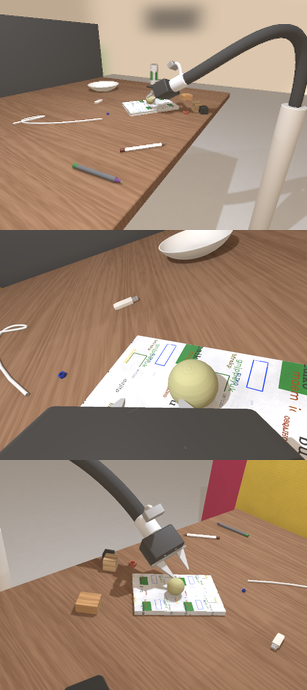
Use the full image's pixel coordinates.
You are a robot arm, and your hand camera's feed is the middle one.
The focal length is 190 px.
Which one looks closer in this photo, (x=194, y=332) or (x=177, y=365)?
(x=177, y=365)

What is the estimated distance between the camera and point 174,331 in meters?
0.275

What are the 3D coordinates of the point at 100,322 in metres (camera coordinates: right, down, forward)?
(-0.101, -0.043, 0.356)

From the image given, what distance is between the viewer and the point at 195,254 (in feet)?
1.340

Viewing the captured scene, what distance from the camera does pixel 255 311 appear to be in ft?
0.841

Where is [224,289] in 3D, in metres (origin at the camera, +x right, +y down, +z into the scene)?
(0.120, -0.093, 0.316)

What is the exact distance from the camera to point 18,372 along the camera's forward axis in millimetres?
312

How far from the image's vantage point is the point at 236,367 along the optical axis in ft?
0.617

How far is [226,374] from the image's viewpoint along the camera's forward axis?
0.607 ft

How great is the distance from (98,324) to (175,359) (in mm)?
195

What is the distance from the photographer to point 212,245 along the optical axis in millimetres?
392

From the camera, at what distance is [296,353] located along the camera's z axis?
0.194 metres

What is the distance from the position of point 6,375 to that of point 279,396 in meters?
0.372

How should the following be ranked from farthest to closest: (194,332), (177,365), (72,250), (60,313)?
(72,250) > (60,313) > (194,332) > (177,365)

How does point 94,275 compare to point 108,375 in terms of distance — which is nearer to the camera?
point 108,375

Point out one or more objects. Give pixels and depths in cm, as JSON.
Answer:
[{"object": "USB stick", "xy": [125, 302], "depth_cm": 36.6}, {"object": "book", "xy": [236, 379], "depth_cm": 17.9}, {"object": "nut", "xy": [62, 374], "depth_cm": 27.3}, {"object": "bowl", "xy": [193, 242], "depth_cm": 51.2}, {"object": "ball", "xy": [193, 383], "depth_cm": 14.3}]

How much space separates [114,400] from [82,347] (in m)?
0.146

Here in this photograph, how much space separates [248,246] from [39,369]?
1.583ft
